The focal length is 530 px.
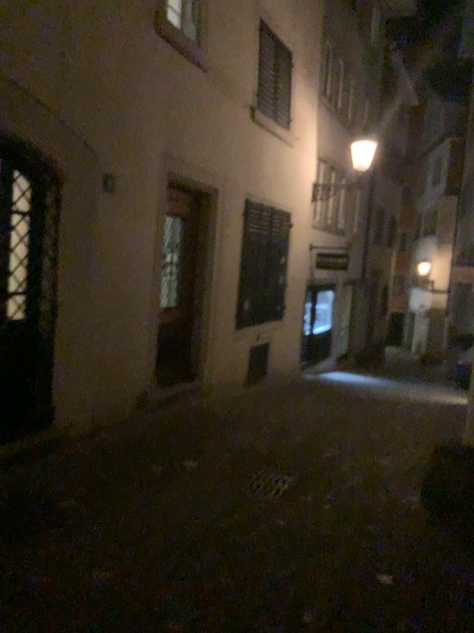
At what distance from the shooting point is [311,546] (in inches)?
132

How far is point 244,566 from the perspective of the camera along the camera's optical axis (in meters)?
3.07

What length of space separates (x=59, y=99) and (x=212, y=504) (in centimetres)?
335

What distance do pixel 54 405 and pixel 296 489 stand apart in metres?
2.22

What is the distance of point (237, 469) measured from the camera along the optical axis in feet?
15.6

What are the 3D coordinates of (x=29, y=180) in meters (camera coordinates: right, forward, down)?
(-1.67, 4.32, -1.04)

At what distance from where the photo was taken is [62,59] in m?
4.16

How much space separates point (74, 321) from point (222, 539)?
2.36 m

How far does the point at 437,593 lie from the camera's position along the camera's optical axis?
113 inches

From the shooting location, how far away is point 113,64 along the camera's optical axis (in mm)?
4691

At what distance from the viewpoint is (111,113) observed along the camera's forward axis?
4.78 m

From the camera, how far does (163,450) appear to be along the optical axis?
487cm

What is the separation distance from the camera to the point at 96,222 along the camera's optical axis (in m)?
4.86

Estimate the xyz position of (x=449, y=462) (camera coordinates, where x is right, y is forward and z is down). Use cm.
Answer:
(159, 397, 114)

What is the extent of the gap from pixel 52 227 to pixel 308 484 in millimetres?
3083

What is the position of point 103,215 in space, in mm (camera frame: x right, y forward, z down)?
(-1222, 4918, -870)
